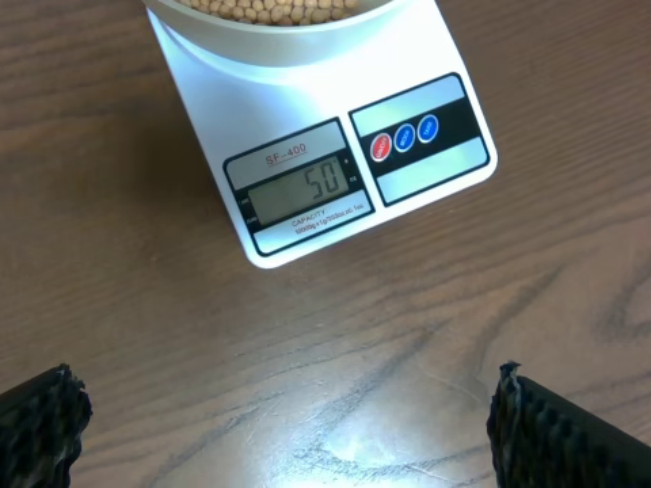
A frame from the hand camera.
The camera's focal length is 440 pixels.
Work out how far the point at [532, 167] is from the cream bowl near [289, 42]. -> Around 177 mm
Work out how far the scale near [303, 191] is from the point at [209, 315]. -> Around 84 mm
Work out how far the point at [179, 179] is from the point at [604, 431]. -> Around 221 mm
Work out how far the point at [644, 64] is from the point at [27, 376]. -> Around 406 mm
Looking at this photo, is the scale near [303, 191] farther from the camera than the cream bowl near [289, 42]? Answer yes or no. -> Yes
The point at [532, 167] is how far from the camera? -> Around 271 mm
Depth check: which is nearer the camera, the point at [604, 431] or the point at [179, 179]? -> The point at [604, 431]
